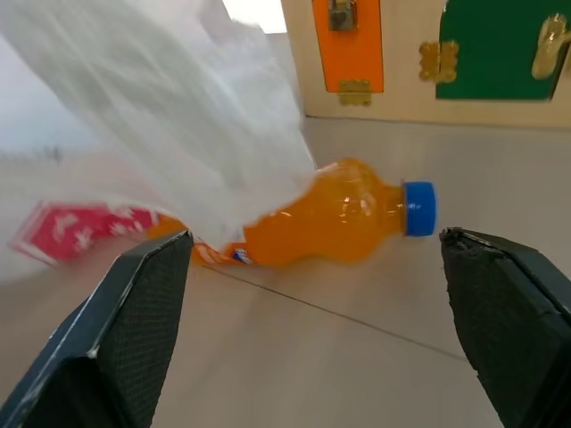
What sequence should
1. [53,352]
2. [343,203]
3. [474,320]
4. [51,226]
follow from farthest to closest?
[51,226] → [343,203] → [474,320] → [53,352]

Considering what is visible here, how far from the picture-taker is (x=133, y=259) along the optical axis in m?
0.07

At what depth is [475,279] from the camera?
0.08 metres

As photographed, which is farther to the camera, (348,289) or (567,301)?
(348,289)

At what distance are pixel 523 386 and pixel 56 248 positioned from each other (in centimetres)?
27.9

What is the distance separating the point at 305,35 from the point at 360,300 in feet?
0.65

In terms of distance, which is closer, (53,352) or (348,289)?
(53,352)

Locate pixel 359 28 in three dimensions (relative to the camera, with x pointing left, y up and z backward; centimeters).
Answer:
(-5.5, 12.9, -24.2)

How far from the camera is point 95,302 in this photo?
2.44 inches

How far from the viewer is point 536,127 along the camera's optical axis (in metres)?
0.23

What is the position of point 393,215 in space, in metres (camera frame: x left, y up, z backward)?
(-0.057, -0.001, -0.179)

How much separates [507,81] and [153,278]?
249mm

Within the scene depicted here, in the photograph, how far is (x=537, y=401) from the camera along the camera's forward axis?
0.197 ft

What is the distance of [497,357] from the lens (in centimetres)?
7.1

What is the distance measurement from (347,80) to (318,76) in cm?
2.4

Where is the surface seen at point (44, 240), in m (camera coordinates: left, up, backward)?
(0.167, -0.019, -0.245)

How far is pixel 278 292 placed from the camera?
20.0cm

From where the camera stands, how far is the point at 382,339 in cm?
16.5

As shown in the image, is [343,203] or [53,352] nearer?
[53,352]

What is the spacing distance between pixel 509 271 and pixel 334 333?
0.387 feet

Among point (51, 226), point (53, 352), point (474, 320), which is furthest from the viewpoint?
point (51, 226)

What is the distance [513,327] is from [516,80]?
215mm

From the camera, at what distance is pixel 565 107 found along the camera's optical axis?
218 millimetres
